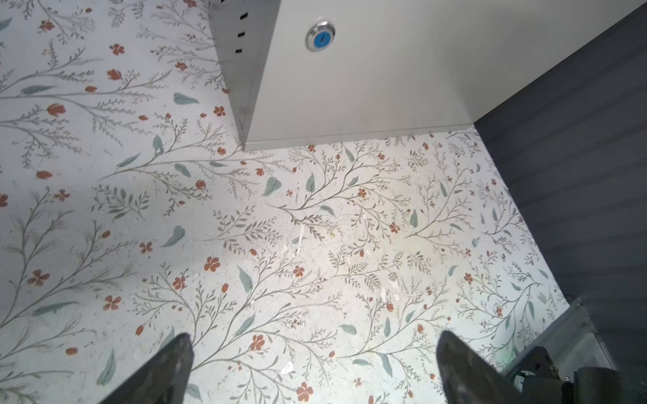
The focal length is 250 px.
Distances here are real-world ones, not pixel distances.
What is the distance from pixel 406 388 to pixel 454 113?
1.484 ft

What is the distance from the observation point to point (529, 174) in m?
0.608

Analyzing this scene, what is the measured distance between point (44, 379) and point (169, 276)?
11.1 cm

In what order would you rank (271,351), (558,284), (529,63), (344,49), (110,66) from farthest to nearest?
(558,284) > (529,63) > (110,66) > (271,351) > (344,49)

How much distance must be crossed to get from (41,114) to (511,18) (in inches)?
20.85

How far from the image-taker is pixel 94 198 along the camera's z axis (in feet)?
0.818

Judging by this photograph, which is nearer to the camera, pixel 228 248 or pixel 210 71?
pixel 228 248

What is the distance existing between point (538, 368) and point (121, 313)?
0.611 m

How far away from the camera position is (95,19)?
0.314 m

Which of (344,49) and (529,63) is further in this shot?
(529,63)

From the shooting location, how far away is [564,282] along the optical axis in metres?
0.584

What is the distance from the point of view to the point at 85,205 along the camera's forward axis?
0.801 feet

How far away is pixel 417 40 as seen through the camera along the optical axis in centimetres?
26.9

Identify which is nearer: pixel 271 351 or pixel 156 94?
pixel 271 351

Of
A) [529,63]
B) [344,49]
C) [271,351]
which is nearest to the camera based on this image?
[344,49]

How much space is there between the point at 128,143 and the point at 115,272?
0.139 metres

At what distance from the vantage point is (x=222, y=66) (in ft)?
1.204

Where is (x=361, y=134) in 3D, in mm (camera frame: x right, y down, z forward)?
(63, -107, 428)

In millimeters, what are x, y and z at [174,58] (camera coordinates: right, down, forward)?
(-212, -190, 344)

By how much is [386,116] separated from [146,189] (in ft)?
1.140

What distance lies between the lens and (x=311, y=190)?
367mm

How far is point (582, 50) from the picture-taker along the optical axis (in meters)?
0.512

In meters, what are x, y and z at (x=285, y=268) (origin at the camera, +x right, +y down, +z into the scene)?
(-0.049, 0.079, 0.310)
